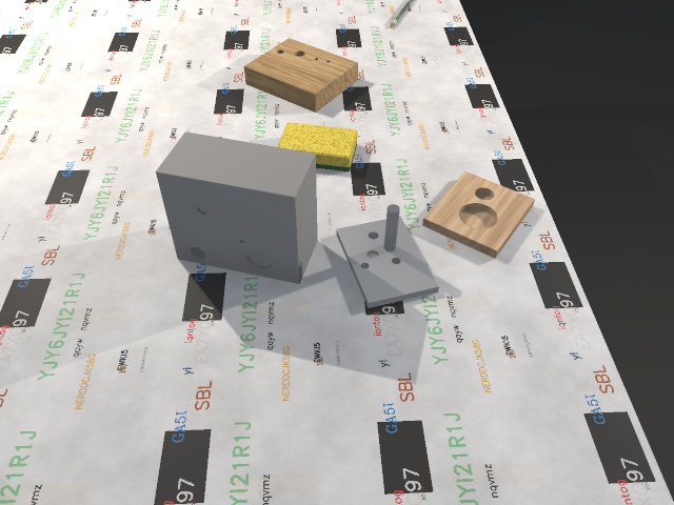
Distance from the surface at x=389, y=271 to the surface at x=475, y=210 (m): 0.155
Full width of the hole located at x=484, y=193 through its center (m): 0.024
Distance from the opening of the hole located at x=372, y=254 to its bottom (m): 0.004
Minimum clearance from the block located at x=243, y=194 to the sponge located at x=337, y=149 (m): 0.125
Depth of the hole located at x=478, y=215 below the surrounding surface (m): 0.009
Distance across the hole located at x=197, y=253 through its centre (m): 0.018
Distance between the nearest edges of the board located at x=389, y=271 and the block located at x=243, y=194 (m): 0.024
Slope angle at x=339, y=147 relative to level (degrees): 0
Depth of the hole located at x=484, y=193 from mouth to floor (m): 0.009
